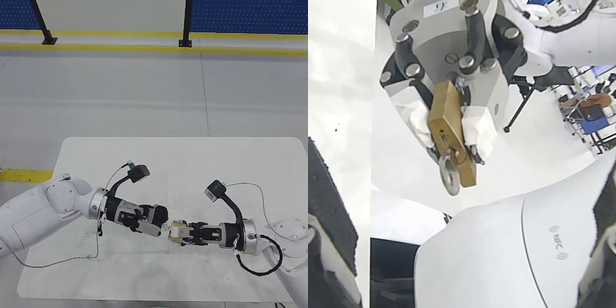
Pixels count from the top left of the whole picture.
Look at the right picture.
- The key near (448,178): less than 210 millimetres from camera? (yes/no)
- Yes
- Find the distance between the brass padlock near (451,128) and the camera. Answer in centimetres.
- Close to 13.0 centimetres.
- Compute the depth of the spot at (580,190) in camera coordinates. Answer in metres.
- About 0.355 metres from the camera.
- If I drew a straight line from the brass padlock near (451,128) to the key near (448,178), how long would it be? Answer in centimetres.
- Best guess: 2.6 centimetres.
